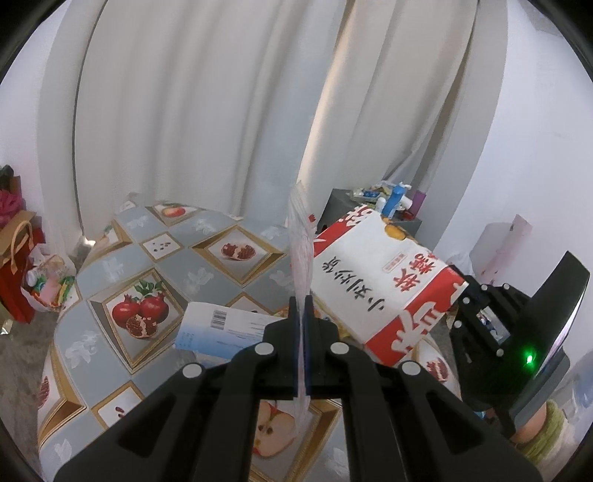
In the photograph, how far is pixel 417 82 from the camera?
90.2cm

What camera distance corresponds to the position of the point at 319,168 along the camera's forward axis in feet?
3.301

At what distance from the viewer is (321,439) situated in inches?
7.38

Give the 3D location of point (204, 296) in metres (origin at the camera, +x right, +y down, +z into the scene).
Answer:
(-0.137, 0.070, 0.315)

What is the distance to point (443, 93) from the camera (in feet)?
3.186

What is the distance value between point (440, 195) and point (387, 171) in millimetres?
381

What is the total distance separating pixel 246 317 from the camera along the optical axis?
0.268 metres

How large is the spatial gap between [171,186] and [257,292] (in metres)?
0.789

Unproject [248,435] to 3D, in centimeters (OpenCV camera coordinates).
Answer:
(-1.2, 4.8, 4.4)

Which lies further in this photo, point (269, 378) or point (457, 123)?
point (457, 123)

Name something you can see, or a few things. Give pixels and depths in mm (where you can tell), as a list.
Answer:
- grey cabinet [341,208]
- thin clear plastic bag [302,245]
- fruit-patterned table [122,271]: 289 mm

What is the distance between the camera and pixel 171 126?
28.06 inches

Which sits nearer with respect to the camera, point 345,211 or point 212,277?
point 212,277

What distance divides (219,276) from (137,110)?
789mm

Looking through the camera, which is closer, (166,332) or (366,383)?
(366,383)

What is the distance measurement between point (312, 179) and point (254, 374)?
40.62 inches

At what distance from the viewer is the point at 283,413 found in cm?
20.8

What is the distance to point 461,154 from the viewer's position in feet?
3.395
